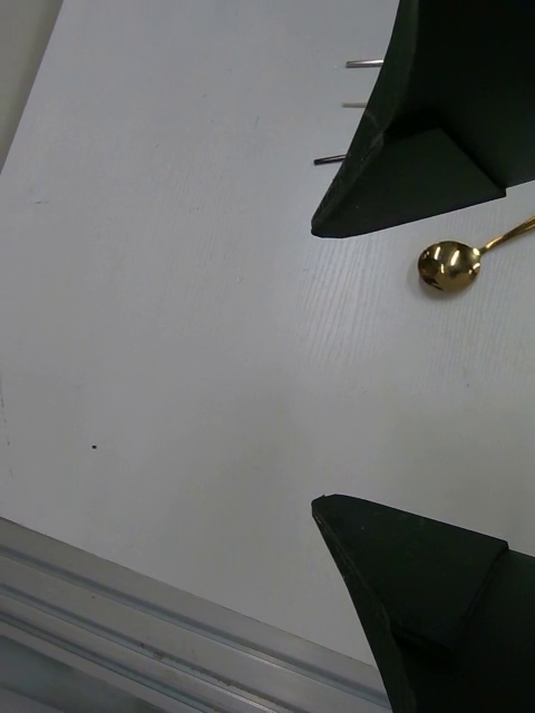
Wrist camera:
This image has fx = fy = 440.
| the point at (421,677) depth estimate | 3 inches |
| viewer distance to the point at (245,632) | 13 inches |
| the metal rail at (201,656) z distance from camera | 13 inches |
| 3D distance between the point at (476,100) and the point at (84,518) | 15 inches |
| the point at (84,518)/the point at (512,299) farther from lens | the point at (84,518) |
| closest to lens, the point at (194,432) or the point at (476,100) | the point at (476,100) |
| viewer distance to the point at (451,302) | 13 inches |
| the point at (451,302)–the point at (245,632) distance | 11 inches |
